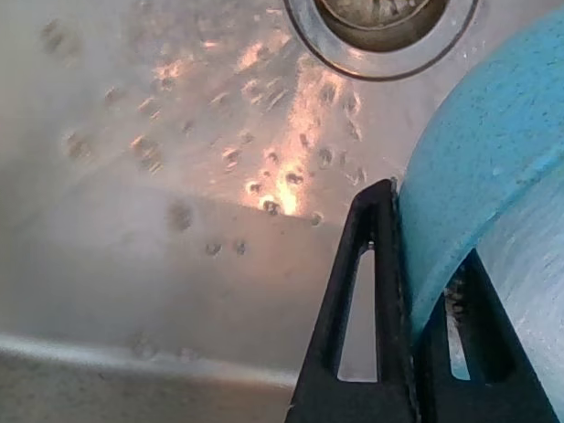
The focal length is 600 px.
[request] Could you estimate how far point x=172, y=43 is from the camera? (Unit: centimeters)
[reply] Close to 32.9 centimeters.
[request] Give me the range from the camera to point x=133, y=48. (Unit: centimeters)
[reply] Close to 32.7 centimeters.
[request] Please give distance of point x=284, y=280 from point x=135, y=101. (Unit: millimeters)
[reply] Around 141 millimeters.
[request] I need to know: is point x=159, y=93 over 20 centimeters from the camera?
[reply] Yes.
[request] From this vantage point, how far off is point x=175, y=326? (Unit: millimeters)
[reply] The camera is 385 millimeters from point x=175, y=326.
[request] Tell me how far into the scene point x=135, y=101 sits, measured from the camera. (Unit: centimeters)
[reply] Looks like 33.6 centimeters.
